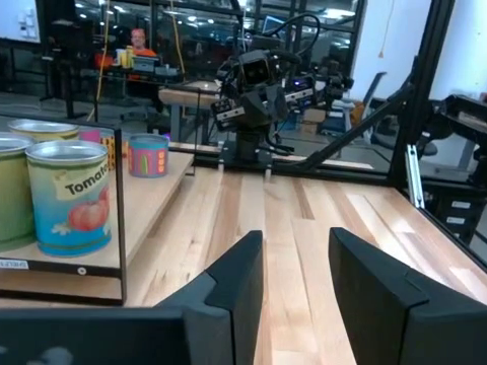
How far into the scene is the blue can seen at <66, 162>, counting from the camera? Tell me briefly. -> 28 cm, roughly.
